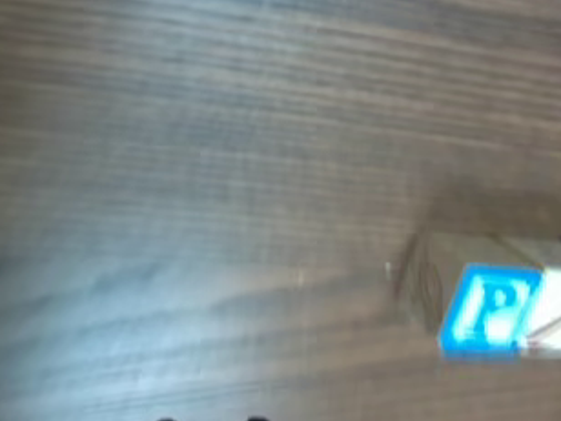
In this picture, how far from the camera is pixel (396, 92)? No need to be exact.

Maybe 19 cm.

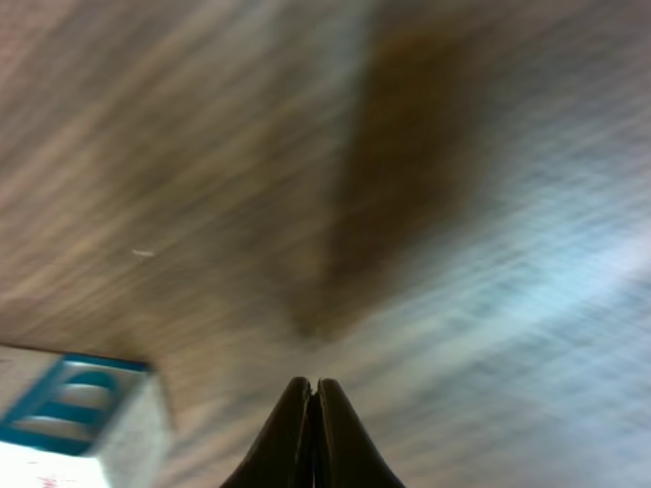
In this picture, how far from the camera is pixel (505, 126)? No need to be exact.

Maybe 8 cm.

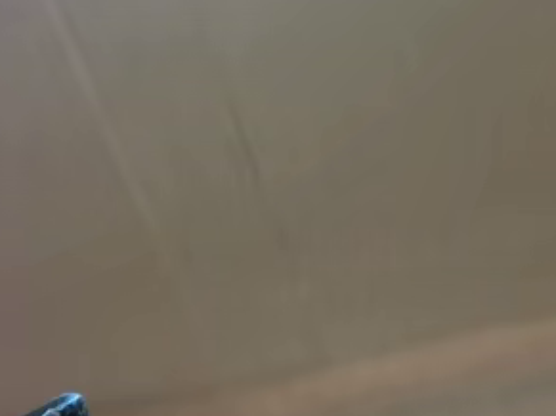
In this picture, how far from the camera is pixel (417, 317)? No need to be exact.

Maybe 75 cm.

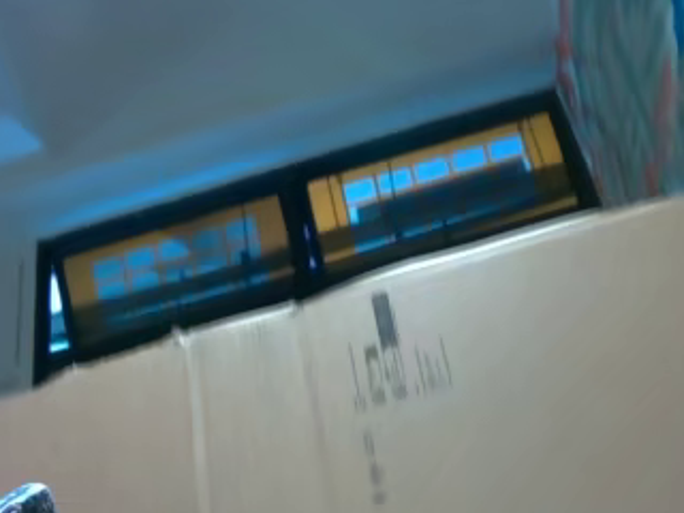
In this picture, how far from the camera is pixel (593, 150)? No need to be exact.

Maybe 231 cm.

